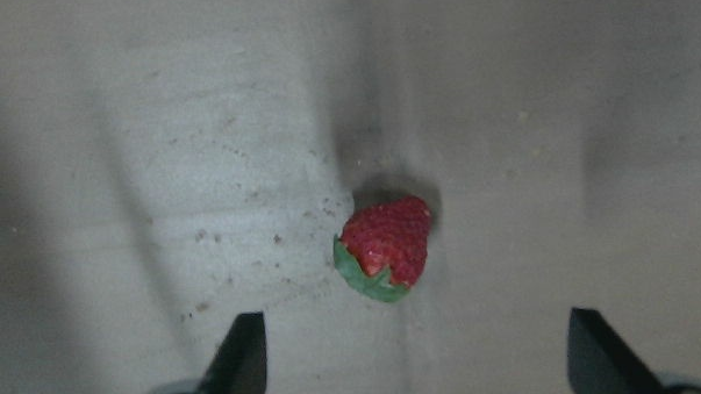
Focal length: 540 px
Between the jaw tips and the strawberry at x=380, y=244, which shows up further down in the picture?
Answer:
the jaw tips
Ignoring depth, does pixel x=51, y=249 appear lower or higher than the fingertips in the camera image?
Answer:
higher
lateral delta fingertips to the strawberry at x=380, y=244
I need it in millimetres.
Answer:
10 left
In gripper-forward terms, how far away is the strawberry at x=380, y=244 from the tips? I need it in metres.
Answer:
0.013
